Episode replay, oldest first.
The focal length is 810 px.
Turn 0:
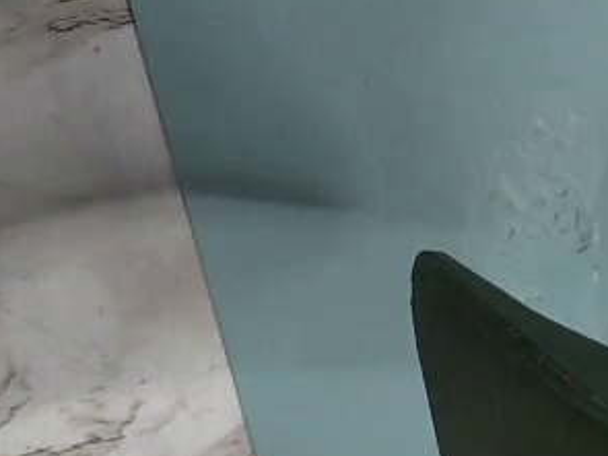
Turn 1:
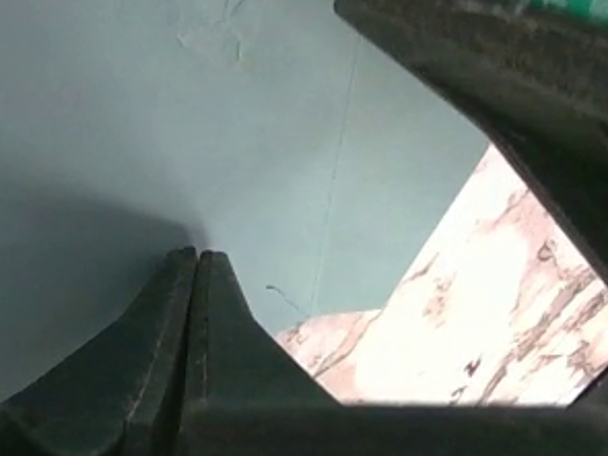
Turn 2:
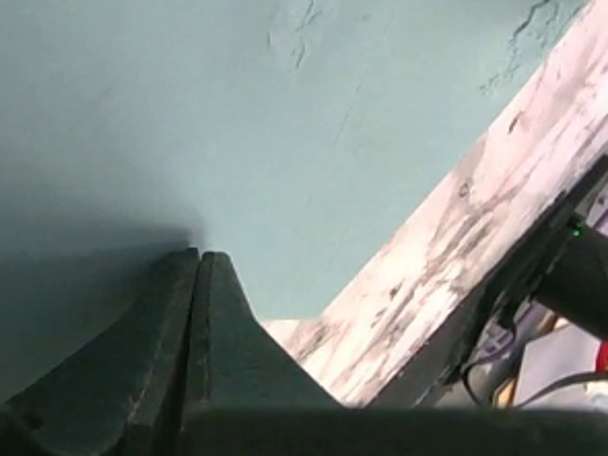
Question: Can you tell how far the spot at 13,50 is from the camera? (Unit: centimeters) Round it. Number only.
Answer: 9

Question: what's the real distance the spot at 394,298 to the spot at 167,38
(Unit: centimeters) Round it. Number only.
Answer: 22

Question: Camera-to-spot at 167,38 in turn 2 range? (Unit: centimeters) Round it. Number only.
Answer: 11

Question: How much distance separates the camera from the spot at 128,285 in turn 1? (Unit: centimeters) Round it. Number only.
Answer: 15

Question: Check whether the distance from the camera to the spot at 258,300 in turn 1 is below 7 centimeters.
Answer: No

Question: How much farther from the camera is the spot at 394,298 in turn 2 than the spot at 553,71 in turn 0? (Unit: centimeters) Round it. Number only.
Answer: 14

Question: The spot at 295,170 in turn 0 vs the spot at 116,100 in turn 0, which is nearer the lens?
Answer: spot at 116,100 in turn 0

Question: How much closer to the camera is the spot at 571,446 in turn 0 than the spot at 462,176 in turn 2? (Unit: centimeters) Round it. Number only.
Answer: 21

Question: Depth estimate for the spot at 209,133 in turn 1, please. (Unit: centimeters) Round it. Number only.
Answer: 14

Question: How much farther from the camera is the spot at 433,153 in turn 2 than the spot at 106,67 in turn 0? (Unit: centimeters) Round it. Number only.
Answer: 10

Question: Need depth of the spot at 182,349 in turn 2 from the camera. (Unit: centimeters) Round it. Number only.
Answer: 10

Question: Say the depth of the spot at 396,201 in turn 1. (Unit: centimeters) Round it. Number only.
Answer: 20

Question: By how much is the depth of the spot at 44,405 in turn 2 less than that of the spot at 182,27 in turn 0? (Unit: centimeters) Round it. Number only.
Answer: 7

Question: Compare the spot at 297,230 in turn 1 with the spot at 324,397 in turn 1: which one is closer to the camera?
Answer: spot at 324,397 in turn 1

